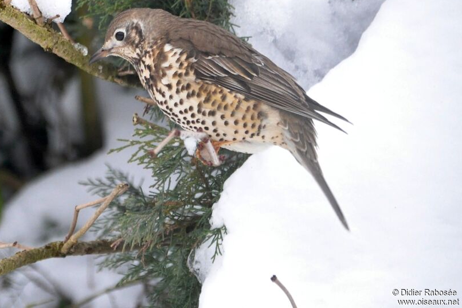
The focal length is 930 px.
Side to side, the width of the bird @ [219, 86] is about 77 millimeters.
